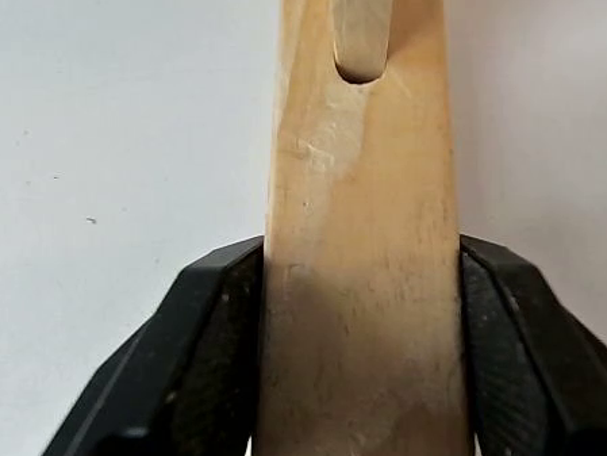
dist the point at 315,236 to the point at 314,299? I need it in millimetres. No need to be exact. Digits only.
13
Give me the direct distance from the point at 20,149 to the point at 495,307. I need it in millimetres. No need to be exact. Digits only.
137
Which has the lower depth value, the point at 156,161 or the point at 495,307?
point at 495,307
